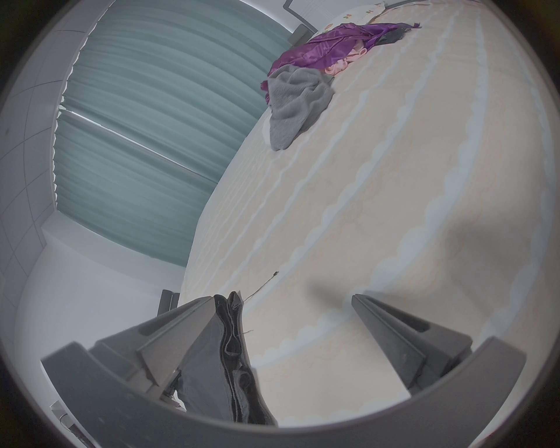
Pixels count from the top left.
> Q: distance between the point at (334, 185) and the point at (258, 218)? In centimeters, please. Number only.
16.2
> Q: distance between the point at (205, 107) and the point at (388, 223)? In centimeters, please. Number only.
162.5
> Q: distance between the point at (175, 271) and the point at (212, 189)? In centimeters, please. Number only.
158.2
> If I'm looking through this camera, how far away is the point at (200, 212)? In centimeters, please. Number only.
171.2
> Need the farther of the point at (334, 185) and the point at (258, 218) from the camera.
point at (258, 218)
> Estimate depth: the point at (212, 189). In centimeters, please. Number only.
158.3
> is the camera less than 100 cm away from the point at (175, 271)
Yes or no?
no
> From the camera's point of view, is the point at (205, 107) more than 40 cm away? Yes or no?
yes
